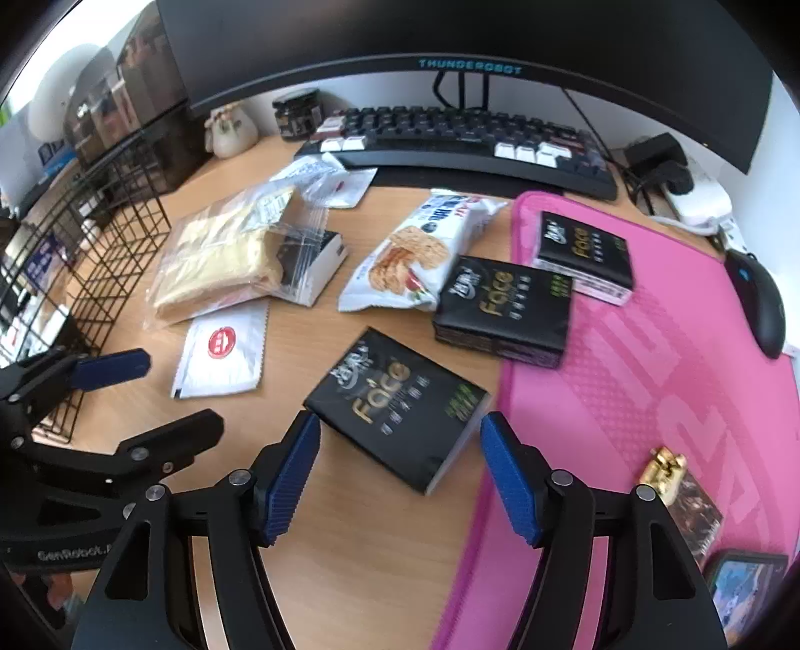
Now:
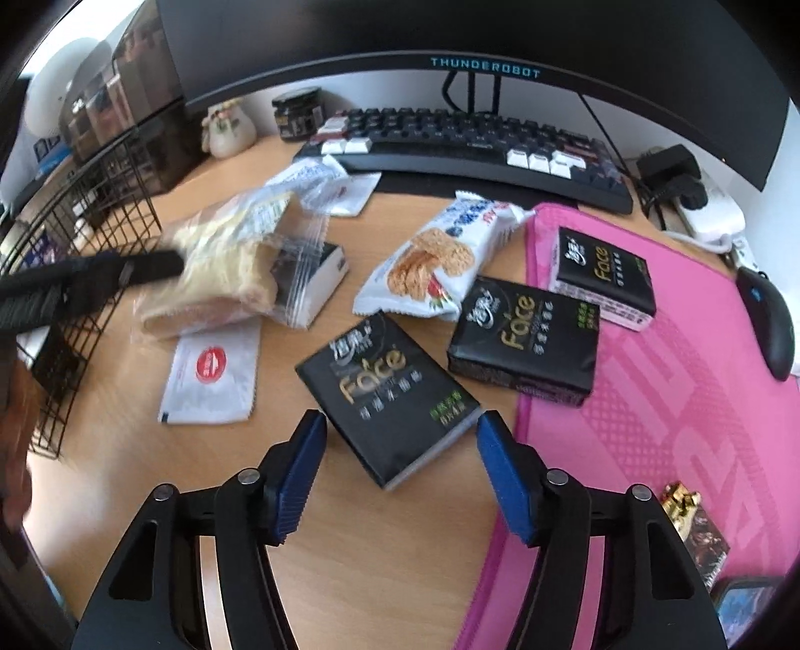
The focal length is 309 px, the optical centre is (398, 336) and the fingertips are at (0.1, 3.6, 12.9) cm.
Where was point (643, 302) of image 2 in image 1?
[622, 278]
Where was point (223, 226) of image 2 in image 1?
[232, 218]
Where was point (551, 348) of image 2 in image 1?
[527, 315]
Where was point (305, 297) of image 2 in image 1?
[308, 278]
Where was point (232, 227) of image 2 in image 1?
[241, 218]
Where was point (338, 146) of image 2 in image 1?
[336, 144]
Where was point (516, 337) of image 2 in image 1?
[495, 306]
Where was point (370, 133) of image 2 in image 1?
[366, 131]
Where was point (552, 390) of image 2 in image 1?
[529, 352]
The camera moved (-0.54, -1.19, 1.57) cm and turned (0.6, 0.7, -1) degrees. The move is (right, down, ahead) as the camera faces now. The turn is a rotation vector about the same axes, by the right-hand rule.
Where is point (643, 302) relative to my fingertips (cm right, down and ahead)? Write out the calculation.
Same point in image 1: (622, 278)
Lens distortion: too large to triangulate
Estimated depth ~ 12.4 cm
Right of the camera ~ 12.9 cm
Down from the camera ~ -1.8 cm
Offset = (right, down, depth) - fingertips = (12.9, -1.8, 12.4) - (0.1, 3.6, 12.9) = (12.8, -5.4, -0.5) cm
Would the fingertips close on that exact spot? no
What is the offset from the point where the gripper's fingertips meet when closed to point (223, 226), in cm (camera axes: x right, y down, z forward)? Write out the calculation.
Same point in image 1: (232, 218)
Lens distortion: too large to triangulate
Estimated depth ~ 15.8 cm
Right of the camera ~ -10.7 cm
Down from the camera ~ -6.7 cm
Offset = (right, down, depth) - fingertips = (-10.7, -6.7, 15.8) - (0.1, 3.6, 12.9) = (-10.8, -10.3, 2.9) cm
Would the fingertips close on that exact spot? no
